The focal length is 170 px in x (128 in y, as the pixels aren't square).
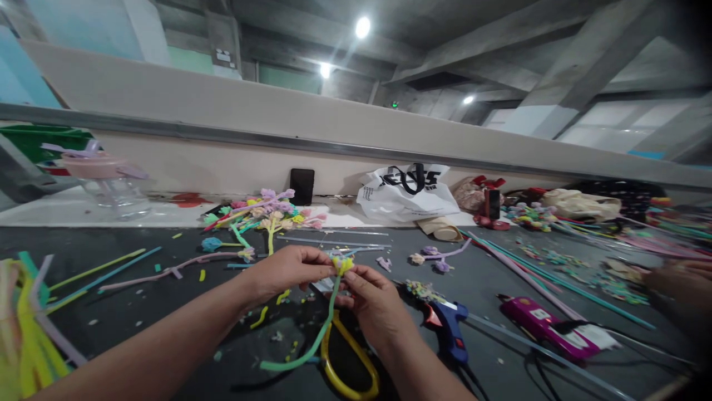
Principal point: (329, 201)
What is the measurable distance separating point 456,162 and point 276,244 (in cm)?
73.3

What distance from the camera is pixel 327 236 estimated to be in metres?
0.47

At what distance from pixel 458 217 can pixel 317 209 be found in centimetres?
58.1

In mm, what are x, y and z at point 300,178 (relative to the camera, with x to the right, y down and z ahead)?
(-97, -104, 580)

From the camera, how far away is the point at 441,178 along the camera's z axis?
0.58 metres

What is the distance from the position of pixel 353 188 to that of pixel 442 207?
31.4 centimetres

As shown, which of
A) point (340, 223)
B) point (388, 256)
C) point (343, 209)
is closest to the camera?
point (388, 256)

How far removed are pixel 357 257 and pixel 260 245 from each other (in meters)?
0.23

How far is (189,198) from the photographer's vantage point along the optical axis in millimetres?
542

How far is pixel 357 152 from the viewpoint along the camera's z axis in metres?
0.54

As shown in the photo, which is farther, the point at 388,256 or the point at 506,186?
the point at 506,186

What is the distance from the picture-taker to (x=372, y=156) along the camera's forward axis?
560 mm

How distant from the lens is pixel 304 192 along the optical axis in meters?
0.60

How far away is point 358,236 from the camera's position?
1.609ft

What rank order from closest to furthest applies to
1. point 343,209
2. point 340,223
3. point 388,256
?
point 388,256
point 340,223
point 343,209

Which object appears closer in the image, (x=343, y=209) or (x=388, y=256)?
(x=388, y=256)

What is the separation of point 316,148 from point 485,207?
0.76m

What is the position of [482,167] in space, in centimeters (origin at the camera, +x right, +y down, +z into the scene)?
(62.9, -18.6, 70.9)

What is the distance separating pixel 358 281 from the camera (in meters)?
0.23

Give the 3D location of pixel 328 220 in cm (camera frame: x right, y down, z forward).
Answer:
(0.0, 7.7, 54.1)

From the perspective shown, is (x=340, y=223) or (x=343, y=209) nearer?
(x=340, y=223)

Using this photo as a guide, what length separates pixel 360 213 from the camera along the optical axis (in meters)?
0.62

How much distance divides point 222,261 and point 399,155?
0.62 meters
